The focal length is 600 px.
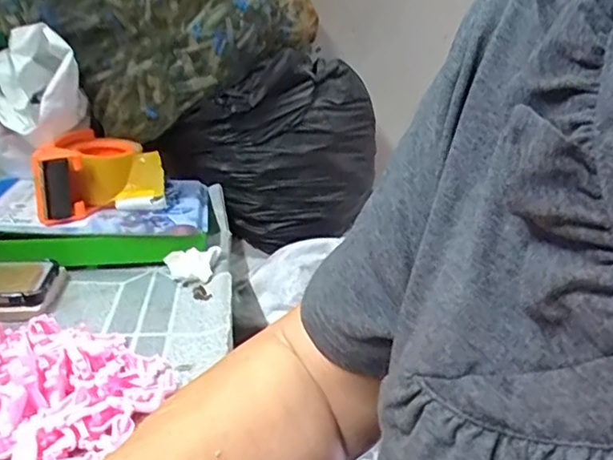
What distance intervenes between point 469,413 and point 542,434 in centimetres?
2.9

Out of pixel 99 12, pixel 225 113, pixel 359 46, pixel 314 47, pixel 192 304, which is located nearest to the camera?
pixel 192 304

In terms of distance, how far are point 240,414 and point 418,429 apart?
0.090 m

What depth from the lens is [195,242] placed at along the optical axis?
25.09 inches

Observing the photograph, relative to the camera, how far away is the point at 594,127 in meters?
0.196

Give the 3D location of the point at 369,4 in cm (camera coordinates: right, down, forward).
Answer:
(10.9, -38.8, 103.1)

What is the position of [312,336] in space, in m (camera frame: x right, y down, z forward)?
(0.003, 0.056, 0.316)

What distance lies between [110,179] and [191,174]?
0.389ft

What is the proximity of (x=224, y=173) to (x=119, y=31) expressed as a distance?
8.08 inches

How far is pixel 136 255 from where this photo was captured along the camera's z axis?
2.074ft

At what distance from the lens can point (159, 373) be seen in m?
0.464

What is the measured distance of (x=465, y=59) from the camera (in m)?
0.255

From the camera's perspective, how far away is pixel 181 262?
625mm

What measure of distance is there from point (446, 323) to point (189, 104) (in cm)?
54.6

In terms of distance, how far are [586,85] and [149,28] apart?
1.878ft

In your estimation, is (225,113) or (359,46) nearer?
(225,113)

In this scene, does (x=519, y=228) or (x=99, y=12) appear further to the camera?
(x=99, y=12)

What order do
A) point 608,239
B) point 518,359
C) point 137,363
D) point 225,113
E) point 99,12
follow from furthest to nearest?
1. point 225,113
2. point 99,12
3. point 137,363
4. point 518,359
5. point 608,239

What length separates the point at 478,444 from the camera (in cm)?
21.4

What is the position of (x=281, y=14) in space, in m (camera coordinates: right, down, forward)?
(-0.032, -0.273, 0.761)

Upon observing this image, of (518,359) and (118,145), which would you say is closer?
(518,359)

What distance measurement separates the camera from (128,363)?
0.462m

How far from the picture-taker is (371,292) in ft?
0.961
